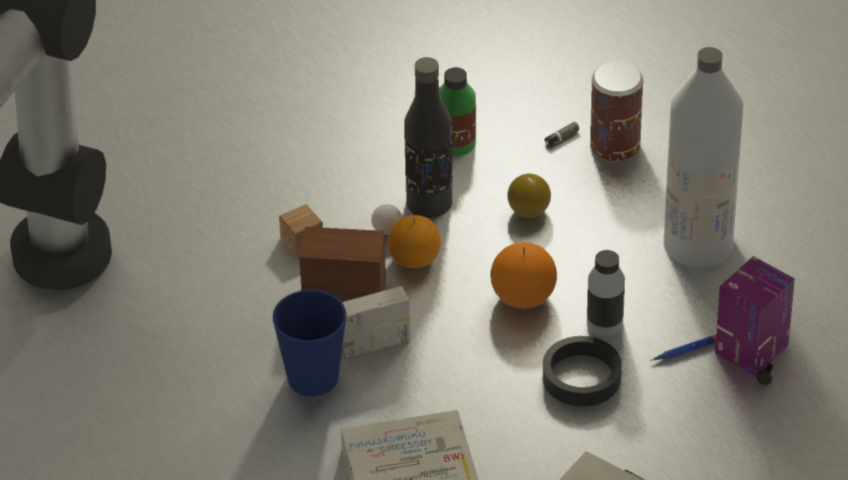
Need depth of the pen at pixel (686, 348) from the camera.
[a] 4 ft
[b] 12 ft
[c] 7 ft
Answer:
[b] 12 ft
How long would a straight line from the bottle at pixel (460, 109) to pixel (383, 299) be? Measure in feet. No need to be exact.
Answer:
1 ft
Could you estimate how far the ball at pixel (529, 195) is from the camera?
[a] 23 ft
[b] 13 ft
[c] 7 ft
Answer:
[b] 13 ft
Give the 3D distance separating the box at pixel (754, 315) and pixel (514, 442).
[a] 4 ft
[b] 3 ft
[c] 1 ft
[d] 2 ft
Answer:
[c] 1 ft
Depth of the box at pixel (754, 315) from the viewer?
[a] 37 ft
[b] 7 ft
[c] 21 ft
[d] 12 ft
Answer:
[d] 12 ft
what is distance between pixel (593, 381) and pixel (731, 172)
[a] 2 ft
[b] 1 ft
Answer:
[b] 1 ft
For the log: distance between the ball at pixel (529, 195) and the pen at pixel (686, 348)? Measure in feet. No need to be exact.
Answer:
1 ft
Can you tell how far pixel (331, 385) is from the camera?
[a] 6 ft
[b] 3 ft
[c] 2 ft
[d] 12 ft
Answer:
[d] 12 ft
